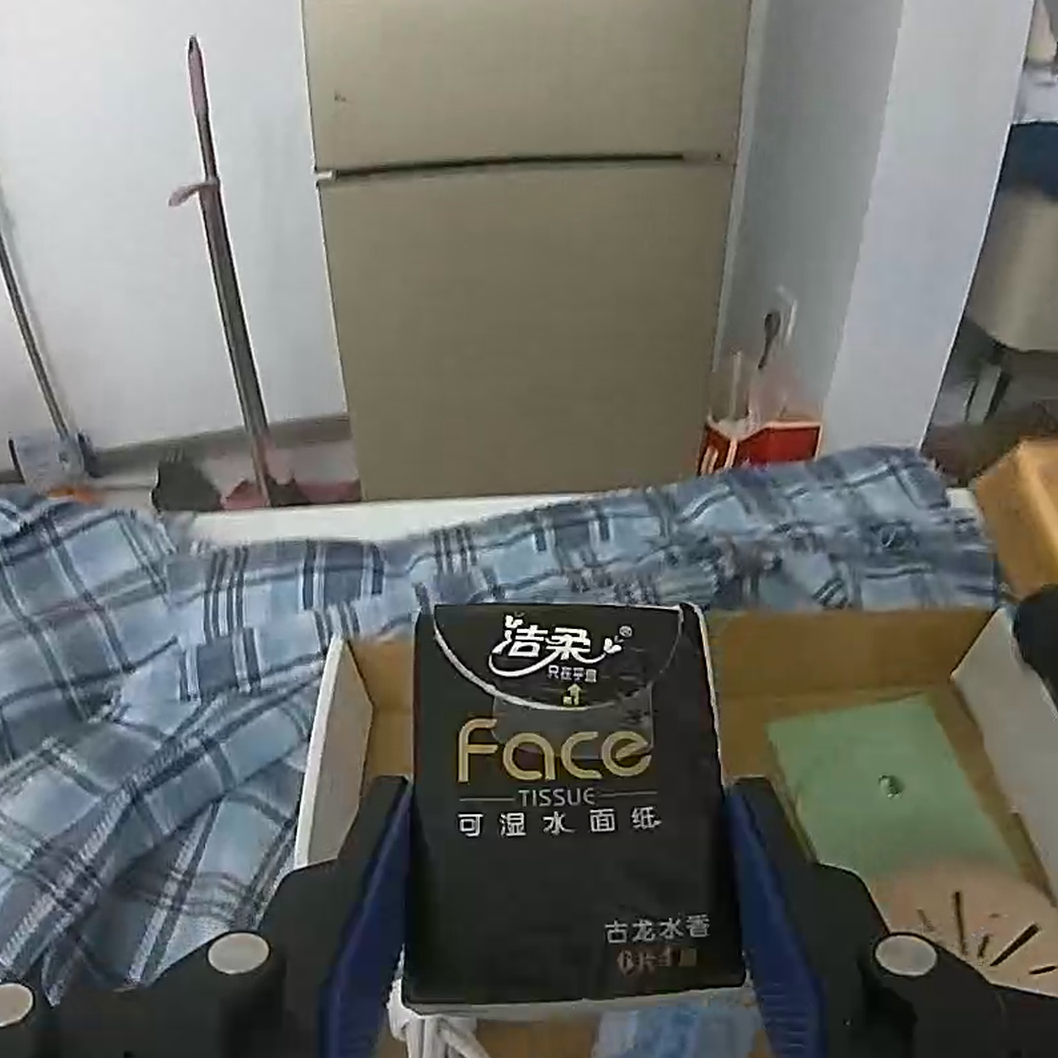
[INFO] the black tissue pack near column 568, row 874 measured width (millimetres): 43
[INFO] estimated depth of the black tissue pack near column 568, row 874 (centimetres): 11
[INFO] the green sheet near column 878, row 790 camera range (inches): 10
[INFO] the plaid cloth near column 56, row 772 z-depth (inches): 9
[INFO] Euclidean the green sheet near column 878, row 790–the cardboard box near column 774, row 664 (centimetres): 6
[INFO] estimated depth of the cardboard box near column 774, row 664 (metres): 0.28
